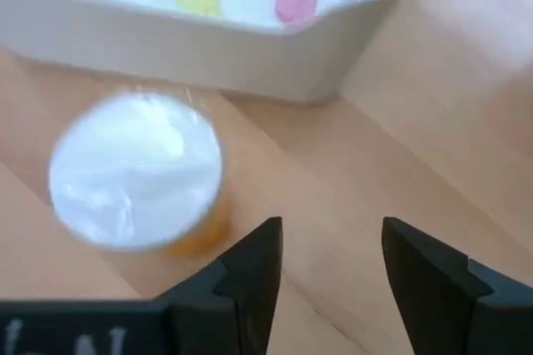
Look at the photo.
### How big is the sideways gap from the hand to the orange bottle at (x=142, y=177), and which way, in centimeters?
It comes to 5.5 cm to the left.

